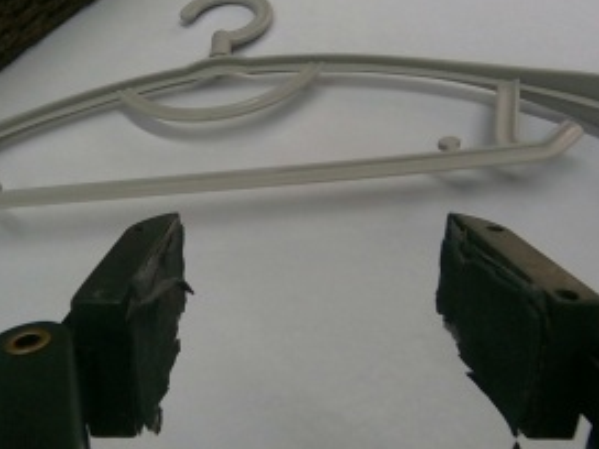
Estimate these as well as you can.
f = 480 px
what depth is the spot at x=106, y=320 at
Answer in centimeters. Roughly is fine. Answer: approx. 7 centimeters
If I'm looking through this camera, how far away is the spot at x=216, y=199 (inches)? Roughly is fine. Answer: approx. 10 inches
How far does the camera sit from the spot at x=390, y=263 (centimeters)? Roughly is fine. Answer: approx. 22 centimeters
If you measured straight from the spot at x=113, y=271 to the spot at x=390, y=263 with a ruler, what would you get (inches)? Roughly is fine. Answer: approx. 6 inches
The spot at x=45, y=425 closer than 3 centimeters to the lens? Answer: no
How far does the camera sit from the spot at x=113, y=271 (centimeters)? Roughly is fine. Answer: approx. 8 centimeters
